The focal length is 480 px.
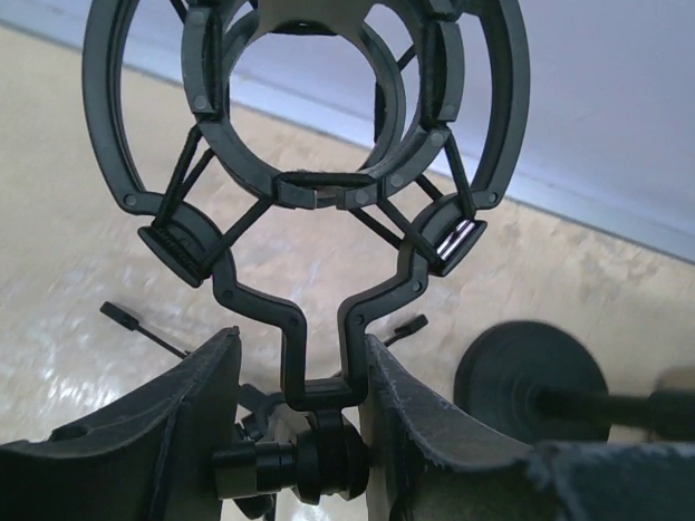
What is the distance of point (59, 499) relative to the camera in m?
0.046

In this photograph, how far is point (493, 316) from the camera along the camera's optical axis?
1.111 feet

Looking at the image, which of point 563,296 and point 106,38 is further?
point 563,296

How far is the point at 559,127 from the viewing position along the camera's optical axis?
1.053ft

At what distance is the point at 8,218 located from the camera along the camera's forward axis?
28.0 centimetres

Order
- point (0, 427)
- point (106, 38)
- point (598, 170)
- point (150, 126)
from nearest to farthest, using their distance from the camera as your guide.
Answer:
point (106, 38)
point (0, 427)
point (150, 126)
point (598, 170)

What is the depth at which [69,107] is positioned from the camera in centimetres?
30.4

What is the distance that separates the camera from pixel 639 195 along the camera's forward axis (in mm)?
370

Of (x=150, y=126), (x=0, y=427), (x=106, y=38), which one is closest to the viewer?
(x=106, y=38)

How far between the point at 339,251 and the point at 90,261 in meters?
0.157

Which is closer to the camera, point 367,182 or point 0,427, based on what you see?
point 367,182

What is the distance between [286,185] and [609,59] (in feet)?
0.767

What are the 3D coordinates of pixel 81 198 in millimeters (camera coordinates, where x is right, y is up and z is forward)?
(-167, 39, 293)

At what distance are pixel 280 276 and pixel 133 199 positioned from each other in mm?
206

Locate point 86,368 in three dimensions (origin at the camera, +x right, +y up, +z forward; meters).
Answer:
(-0.153, -0.063, 0.271)

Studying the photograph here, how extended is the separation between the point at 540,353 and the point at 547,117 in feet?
0.505

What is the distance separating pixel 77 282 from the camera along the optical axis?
0.921 feet

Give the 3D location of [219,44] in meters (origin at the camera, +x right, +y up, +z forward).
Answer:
(-0.029, 0.048, 0.105)

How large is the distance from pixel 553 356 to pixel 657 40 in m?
0.190

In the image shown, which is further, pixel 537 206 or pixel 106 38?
pixel 537 206

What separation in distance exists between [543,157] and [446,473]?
1.142 feet

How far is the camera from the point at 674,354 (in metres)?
0.365

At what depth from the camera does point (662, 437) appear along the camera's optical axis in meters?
0.227
